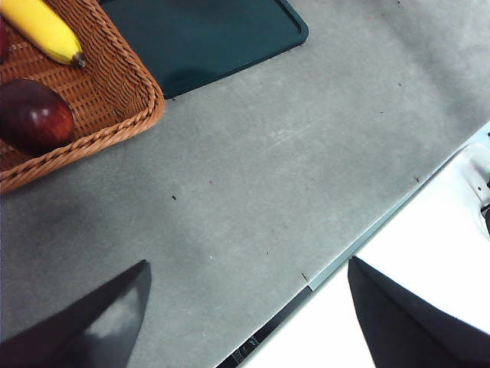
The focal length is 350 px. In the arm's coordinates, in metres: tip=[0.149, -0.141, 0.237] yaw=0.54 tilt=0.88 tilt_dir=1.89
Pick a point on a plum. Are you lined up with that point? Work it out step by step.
Plum: at (34, 116)
Going straight down, the gripper lands at: (190, 331)
Offset right in the image ≈ -0.143 m
Offset up in the image ≈ 0.149 m
Image right, in the arm's axes = (cos(yaw), sin(yaw)) = (cos(0.54), sin(0.54)) = (0.858, 0.514)
Image up, in the arm's axes = (-sin(yaw), cos(yaw)) = (-0.514, 0.858)
Move = offset right * image right + offset up * image up = -0.143 * (0.858, 0.514) + 0.149 * (-0.514, 0.858) = (-0.199, 0.054) m
Target = tip + move = (0.149, -0.141) + (-0.199, 0.054) = (-0.050, -0.087) m
Distance to move = sqrt((-0.199)^2 + 0.054^2) = 0.206 m
Lined up (within 0.02 m)? 0.206 >= 0.02, so no
